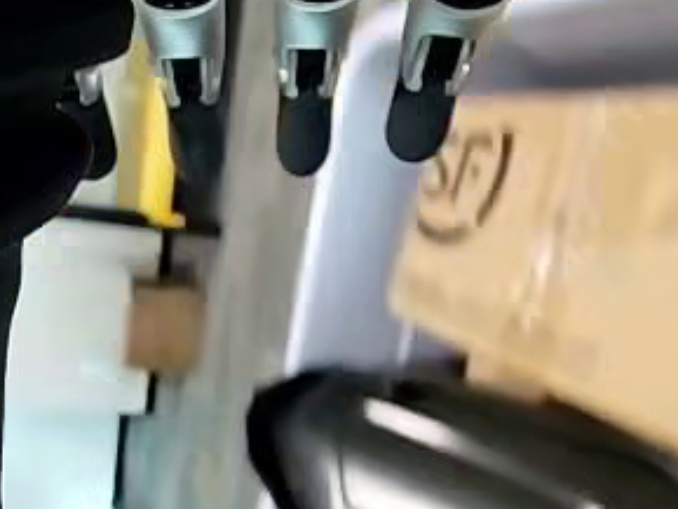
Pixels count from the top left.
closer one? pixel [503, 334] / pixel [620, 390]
Pixel [620, 390].
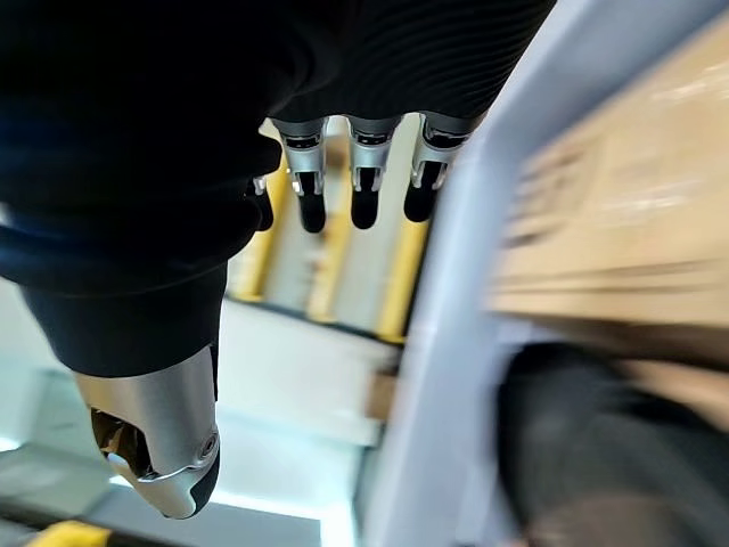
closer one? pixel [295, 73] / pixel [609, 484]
Pixel [295, 73].
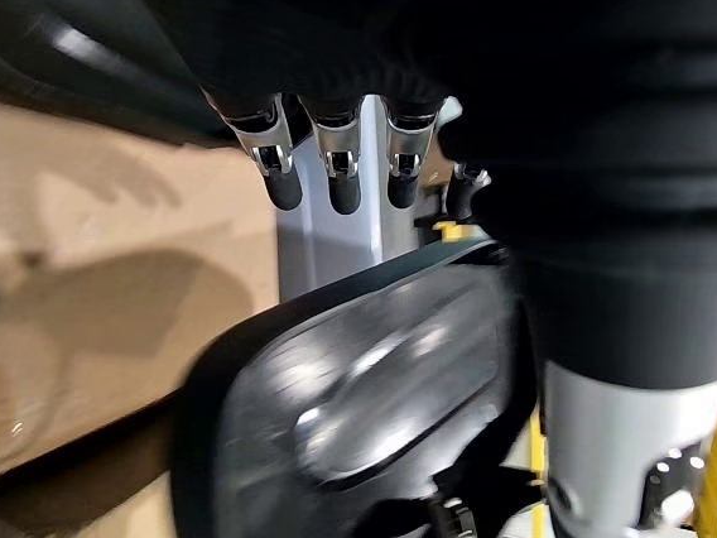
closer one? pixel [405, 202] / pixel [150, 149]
Pixel [405, 202].
